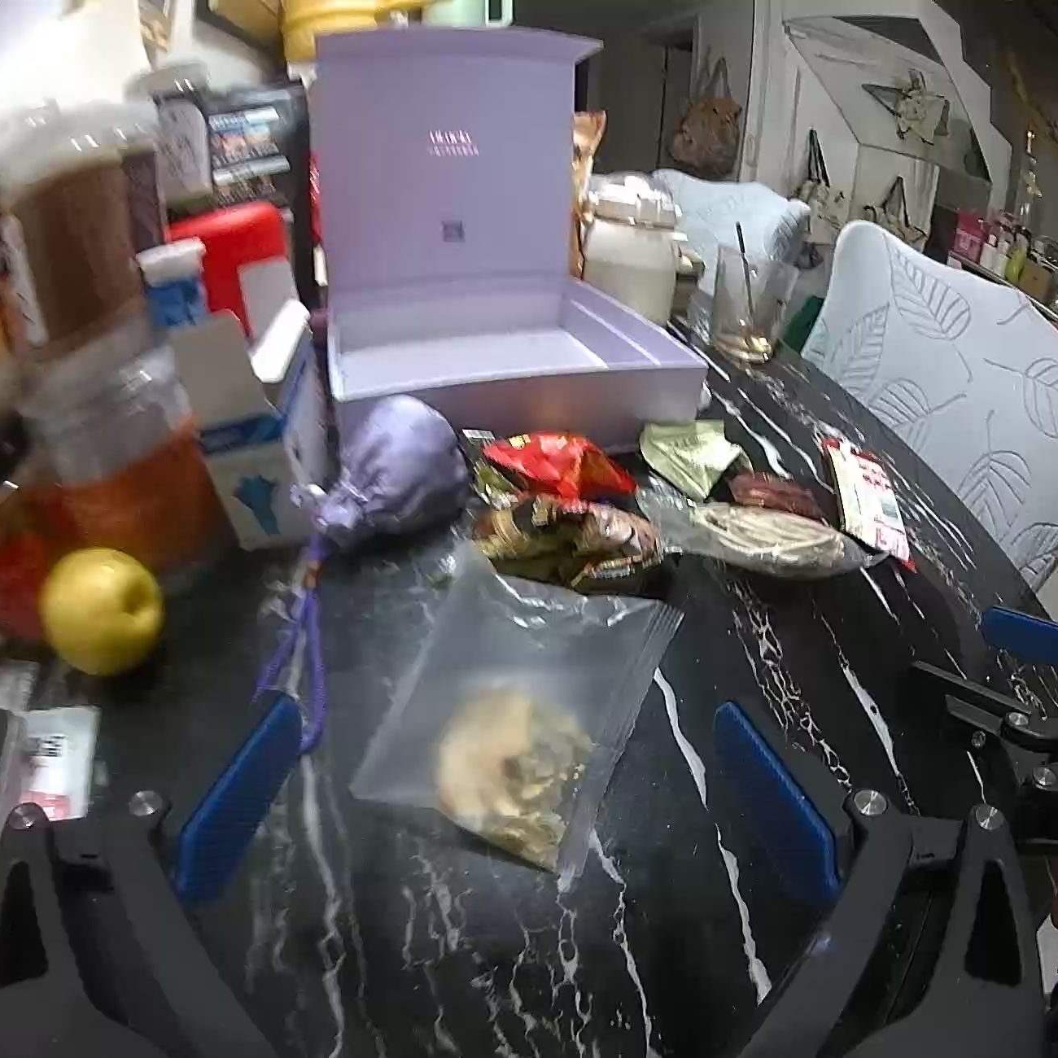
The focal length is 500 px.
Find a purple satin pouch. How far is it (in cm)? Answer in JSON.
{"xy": [400, 473], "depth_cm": 21.4}
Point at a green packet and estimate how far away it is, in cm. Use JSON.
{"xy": [684, 448], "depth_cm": 28.1}
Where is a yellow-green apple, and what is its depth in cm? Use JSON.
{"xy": [102, 611], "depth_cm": 14.4}
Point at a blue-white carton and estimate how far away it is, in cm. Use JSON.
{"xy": [269, 432], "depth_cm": 18.8}
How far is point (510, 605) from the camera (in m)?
0.147
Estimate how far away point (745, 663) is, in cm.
18.9
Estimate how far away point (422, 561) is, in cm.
22.5
